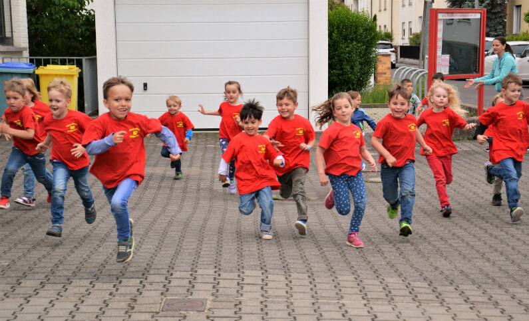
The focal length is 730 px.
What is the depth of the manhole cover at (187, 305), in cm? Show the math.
Endpoints: (161, 305), (207, 305)
True size ≈ 30.8 cm
Size in the image = 207 - 161 = 46 px
Depth = focal length * true size / size in the image = 730 * 30.8 / 46 = 488.8 cm
